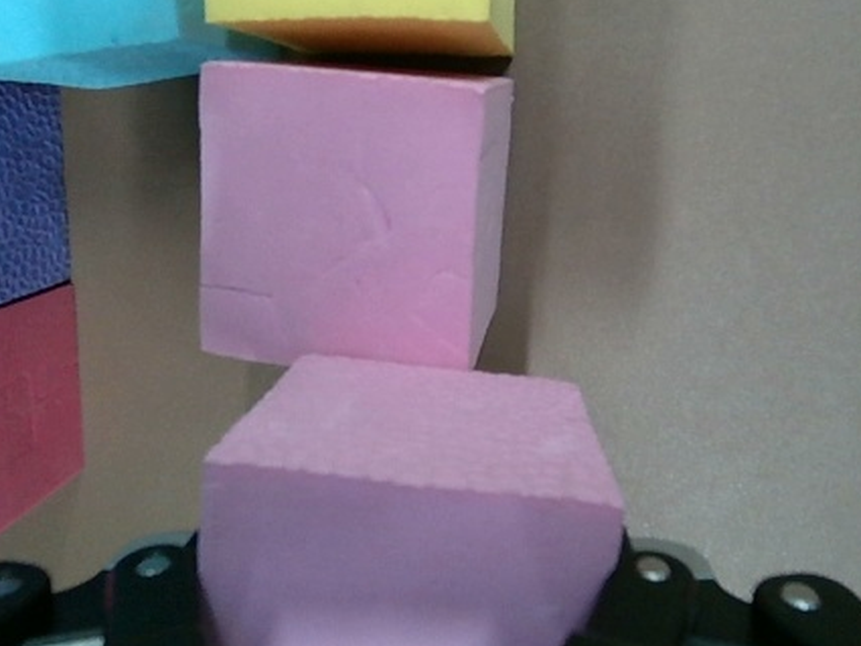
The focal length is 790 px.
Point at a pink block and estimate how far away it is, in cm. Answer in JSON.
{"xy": [412, 523], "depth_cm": 10.7}
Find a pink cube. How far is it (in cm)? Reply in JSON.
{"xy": [353, 183], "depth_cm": 15.8}
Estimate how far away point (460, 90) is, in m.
0.154
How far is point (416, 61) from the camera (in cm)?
20.3
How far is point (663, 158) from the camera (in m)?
0.210
